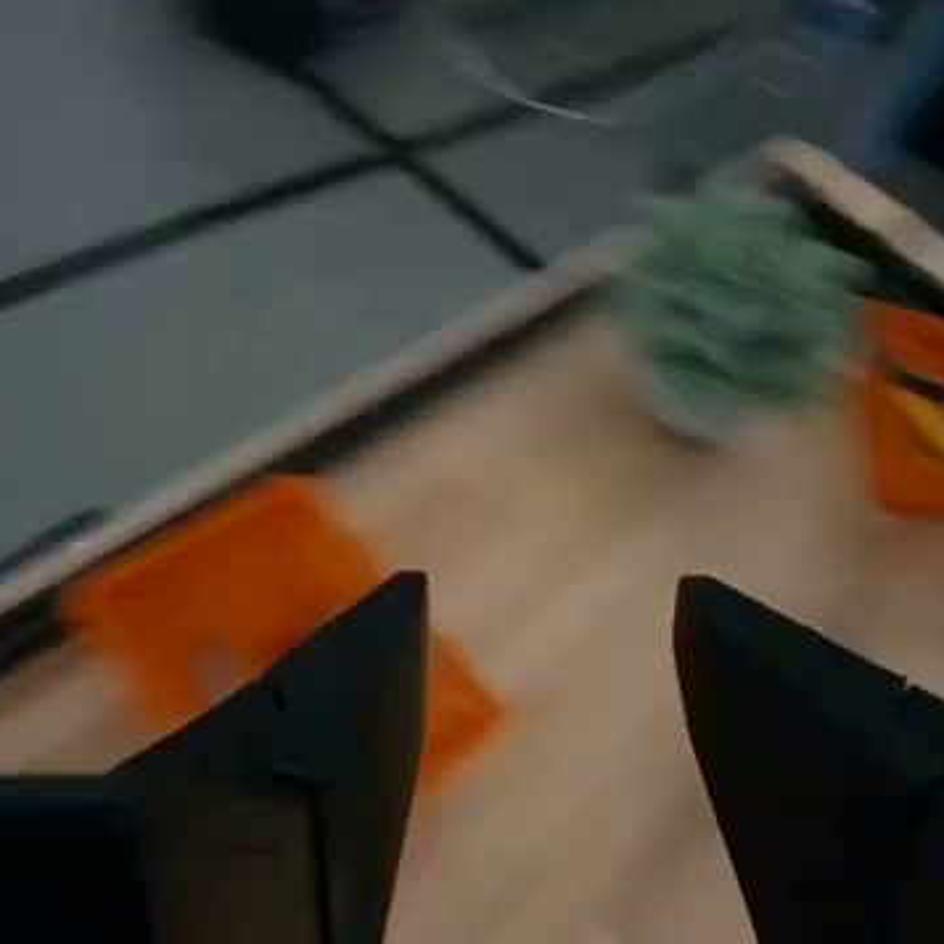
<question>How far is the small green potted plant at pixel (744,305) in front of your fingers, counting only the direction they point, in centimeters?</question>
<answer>37.6 cm</answer>
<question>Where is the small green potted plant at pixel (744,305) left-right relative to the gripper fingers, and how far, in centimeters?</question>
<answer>12.8 cm to the right</answer>
